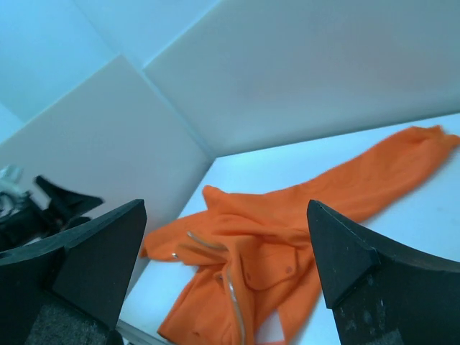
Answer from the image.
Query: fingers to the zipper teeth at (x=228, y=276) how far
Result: 0.448 metres
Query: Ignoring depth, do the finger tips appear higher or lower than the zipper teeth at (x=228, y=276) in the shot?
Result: higher
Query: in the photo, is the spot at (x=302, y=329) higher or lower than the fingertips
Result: lower
